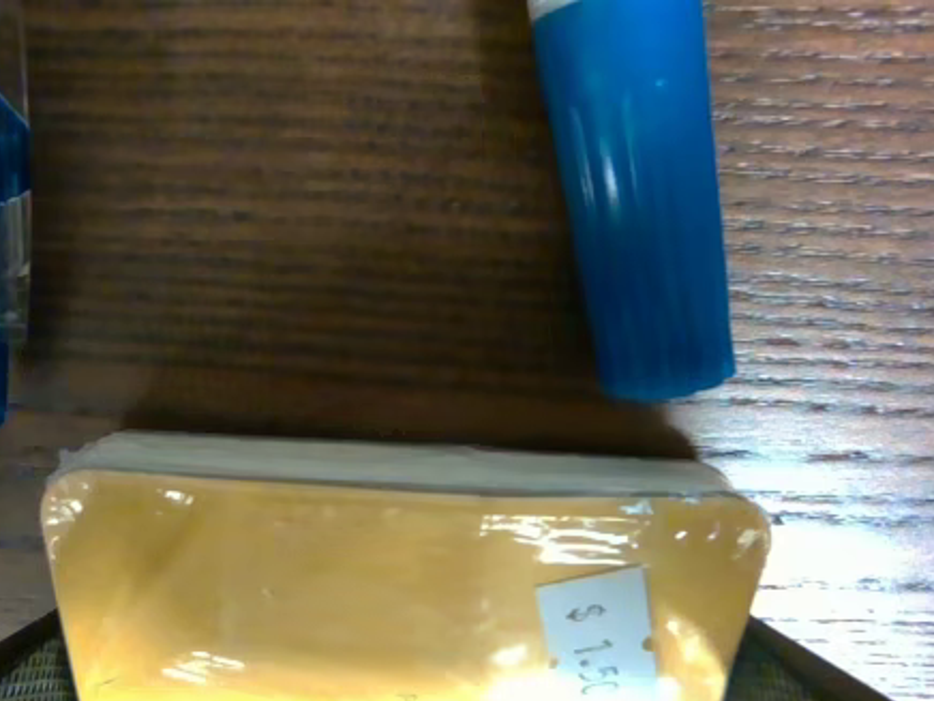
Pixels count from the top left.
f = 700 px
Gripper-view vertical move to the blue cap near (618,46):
up
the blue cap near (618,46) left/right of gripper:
right
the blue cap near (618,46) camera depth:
0.06 m
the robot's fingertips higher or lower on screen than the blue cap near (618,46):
lower
